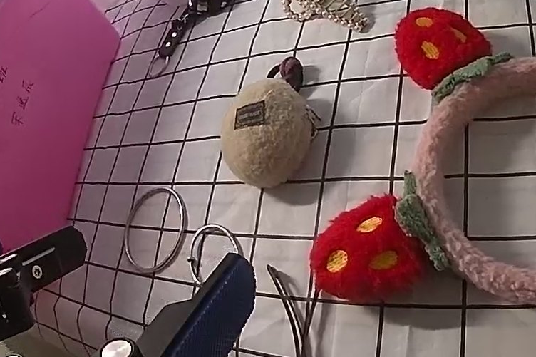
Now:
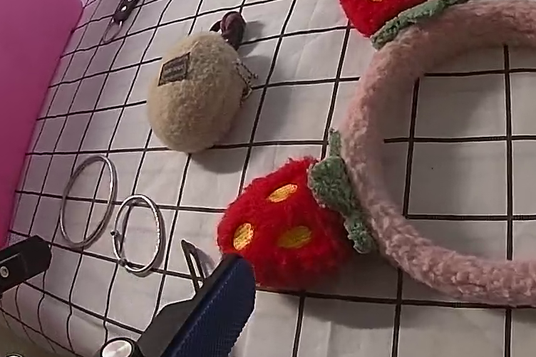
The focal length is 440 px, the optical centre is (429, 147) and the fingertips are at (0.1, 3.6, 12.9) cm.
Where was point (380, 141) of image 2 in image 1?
[442, 178]
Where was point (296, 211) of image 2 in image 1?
[386, 240]
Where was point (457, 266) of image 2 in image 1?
[515, 277]
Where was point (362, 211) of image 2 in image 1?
[438, 237]
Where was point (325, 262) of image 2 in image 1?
[409, 279]
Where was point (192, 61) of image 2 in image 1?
[268, 108]
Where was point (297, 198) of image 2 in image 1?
[385, 229]
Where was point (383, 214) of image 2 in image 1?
[455, 239]
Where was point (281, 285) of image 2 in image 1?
[370, 299]
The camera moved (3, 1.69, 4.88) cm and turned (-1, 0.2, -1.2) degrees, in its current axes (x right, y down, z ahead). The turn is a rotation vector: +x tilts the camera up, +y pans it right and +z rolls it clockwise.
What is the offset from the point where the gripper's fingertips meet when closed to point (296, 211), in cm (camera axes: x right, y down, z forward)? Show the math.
In image 1: (386, 240)
Lens distortion: small
Without the rotation = (386, 240) rotated by (1, -0.2, 1.2) degrees = (383, 231)
Disparity in x = 383 - 296 = 87 px
Pixels from centre = 383 - 429 = -46 px
Depth = (focal length × move right - pixels from centre × move ahead) / disparity = (440 × 3 - (-46) × 4.88) / 87 = (1320 - (-224.48)) / 87 = 1544.48 / 87 = 17.8 cm
Right of the camera ≈ -5.6 cm
Down from the camera ≈ 2.7 cm
Offset = (right, down, depth) - fingertips = (-5.6, 2.7, 17.8) - (0.1, 3.6, 12.9) = (-5.7, -0.9, 4.9) cm
Between the fingers? no
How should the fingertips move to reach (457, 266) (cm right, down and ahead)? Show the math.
In image 1: (515, 277)
Lens distortion: too large to triangulate
Estimated depth ≈ 16.1 cm
Right of the camera ≈ 1.1 cm
Down from the camera ≈ 4.5 cm
Offset = (right, down, depth) - fingertips = (1.1, 4.5, 16.1) - (0.1, 3.6, 12.9) = (1.0, 0.9, 3.2) cm
Between the fingers? no
